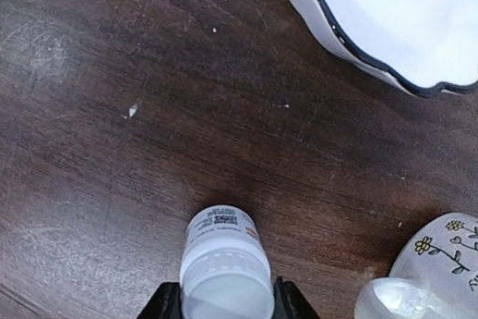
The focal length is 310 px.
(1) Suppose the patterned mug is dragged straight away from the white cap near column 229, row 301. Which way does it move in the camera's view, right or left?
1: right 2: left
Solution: 1
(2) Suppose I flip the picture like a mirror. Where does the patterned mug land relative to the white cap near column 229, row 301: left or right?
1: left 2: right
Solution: 1
